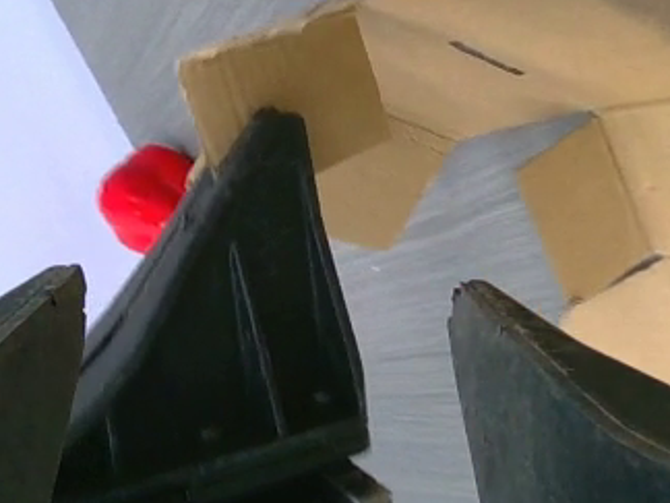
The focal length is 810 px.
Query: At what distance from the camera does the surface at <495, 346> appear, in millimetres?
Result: I'd estimate 125 mm.
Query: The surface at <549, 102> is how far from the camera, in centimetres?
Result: Estimated at 28.3 cm.
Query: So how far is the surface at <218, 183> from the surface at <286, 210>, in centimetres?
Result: Looks like 1.8 cm.
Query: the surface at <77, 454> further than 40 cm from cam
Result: No
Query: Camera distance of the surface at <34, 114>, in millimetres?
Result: 704 mm from the camera.
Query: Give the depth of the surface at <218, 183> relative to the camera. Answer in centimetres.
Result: 19.9 cm from the camera.
